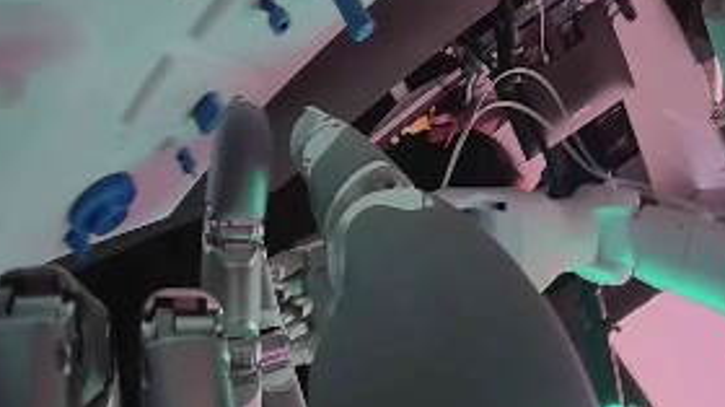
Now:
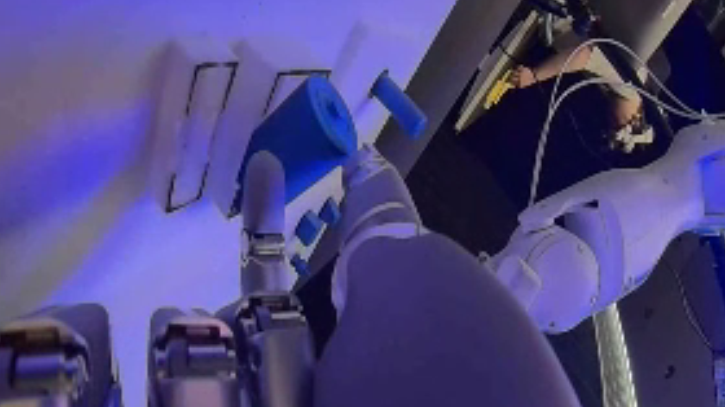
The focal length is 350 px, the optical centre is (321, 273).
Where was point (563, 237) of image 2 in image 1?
[472, 221]
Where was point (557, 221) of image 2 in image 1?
[465, 211]
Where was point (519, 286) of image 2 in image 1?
hidden
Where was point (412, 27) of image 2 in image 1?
out of view
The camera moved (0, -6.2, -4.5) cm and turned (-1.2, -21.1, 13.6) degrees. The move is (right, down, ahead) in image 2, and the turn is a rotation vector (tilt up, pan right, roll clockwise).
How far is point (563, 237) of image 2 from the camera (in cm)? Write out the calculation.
Same point in image 1: (472, 221)
Lens distortion: too large to triangulate
Depth by eye: about 28.4 cm
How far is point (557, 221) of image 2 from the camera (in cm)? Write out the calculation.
Same point in image 1: (465, 211)
Lens distortion: too large to triangulate
Depth by eye: about 31.8 cm
